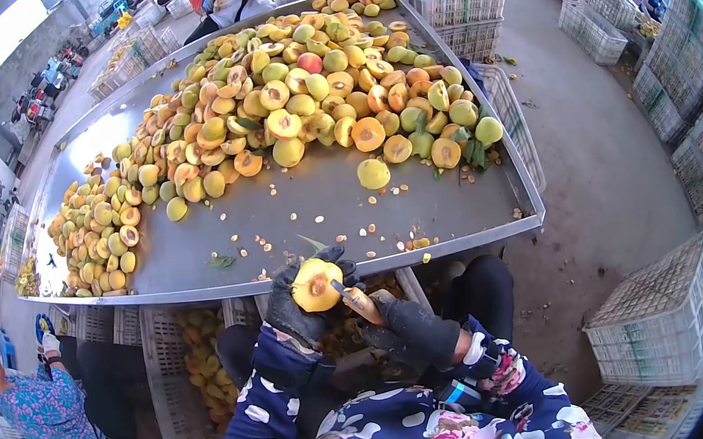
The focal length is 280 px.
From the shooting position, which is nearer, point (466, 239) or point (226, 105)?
point (466, 239)

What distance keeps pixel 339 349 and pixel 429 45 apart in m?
0.938

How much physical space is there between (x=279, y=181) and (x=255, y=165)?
6.5cm

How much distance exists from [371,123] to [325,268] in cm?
33.9

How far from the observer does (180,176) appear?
551 millimetres

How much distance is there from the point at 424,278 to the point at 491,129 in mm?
574

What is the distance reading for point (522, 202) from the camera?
46.6cm

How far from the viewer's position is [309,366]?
1.049ft

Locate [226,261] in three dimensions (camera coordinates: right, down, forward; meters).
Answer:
(-0.260, 0.091, 0.529)

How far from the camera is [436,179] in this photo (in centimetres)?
53.2

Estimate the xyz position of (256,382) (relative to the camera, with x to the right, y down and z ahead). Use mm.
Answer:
(-116, 207, 286)

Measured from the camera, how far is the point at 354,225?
20.47 inches

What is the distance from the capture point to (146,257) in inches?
22.46

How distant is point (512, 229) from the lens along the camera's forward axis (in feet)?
1.389

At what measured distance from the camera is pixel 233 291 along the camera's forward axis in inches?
17.38

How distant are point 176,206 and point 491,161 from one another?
2.428 ft

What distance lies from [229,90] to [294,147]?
0.692ft

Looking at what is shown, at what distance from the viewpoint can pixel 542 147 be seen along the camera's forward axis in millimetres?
964

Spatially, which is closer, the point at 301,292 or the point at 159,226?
the point at 301,292

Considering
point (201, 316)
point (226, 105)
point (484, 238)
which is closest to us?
point (484, 238)

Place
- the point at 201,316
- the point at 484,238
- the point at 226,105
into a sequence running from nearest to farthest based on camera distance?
the point at 484,238 → the point at 226,105 → the point at 201,316

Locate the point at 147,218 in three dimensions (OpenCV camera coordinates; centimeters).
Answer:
(-56.3, 0.6, 60.9)

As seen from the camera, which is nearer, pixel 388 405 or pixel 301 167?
pixel 388 405
